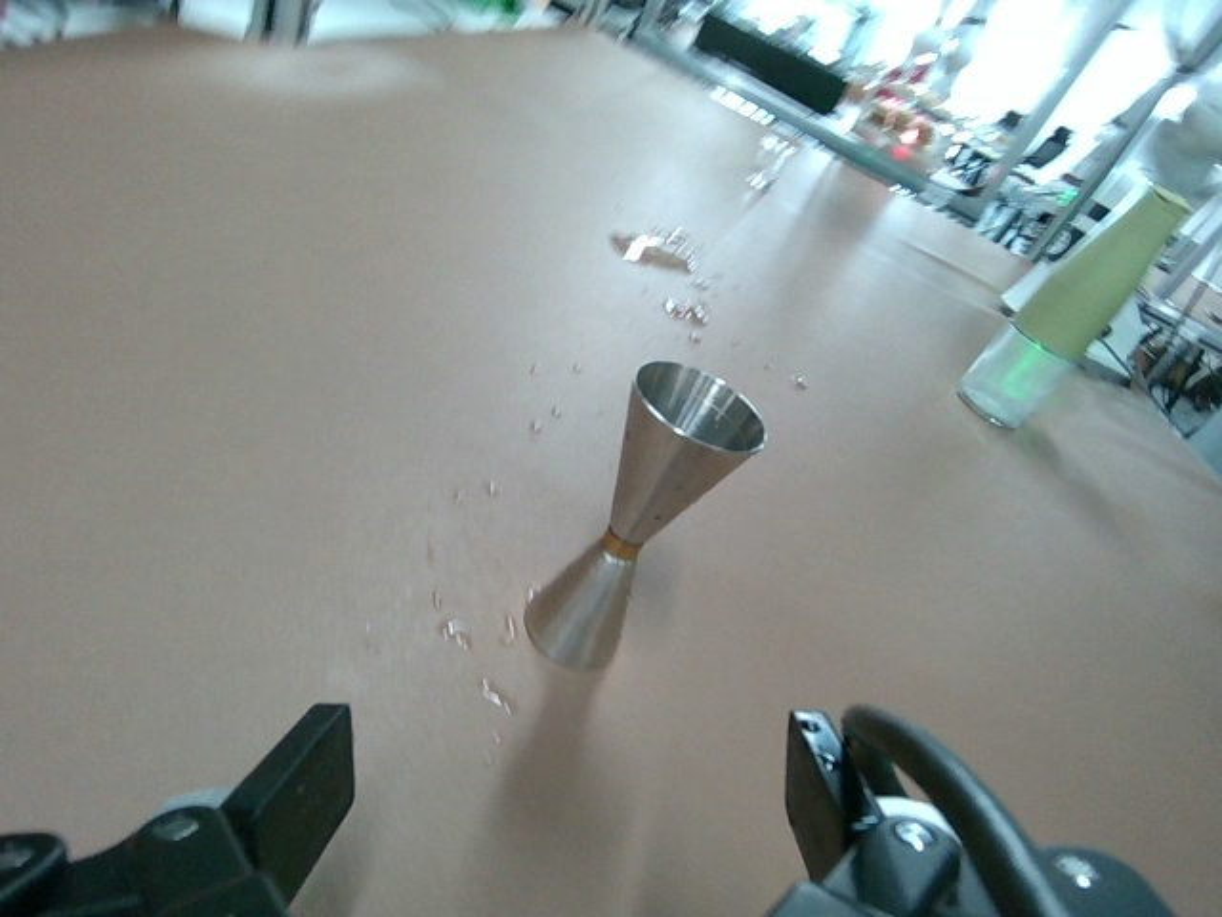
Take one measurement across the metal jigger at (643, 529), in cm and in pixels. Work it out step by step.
True size ≈ 12.5 cm
Opposite edges: (578, 668), (715, 377)
Size in pixels = √((715 - 578)² + (668 - 377)²) = 322 px
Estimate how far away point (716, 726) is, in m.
0.296
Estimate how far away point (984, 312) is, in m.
1.082
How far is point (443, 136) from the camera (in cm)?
70.5
